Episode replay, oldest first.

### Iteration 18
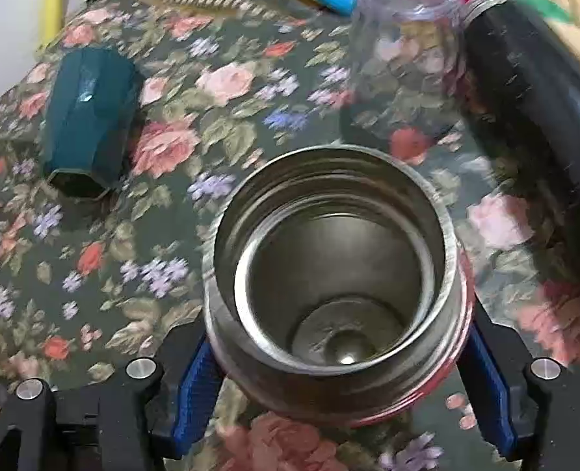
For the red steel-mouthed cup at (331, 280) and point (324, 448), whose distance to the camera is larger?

Point (324, 448)

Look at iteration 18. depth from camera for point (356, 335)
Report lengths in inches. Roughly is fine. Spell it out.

Four inches

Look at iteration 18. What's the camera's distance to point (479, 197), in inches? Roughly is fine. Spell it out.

Eight inches


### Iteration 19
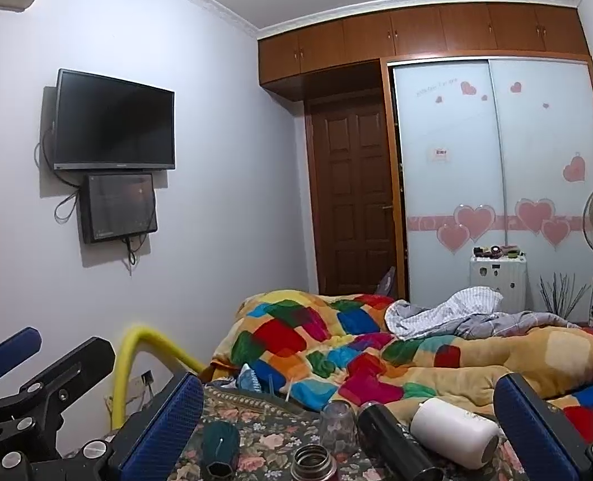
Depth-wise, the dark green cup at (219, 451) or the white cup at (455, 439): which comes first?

The white cup

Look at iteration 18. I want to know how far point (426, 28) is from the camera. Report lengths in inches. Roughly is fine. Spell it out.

Six inches

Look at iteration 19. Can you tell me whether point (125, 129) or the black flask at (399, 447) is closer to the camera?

The black flask at (399, 447)

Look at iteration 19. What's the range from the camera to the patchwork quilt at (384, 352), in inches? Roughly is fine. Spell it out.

Forty-one inches

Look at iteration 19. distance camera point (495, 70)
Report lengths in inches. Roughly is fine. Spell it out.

Seventy-five inches

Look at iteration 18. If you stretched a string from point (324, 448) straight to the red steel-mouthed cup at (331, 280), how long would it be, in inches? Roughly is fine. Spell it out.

Four inches

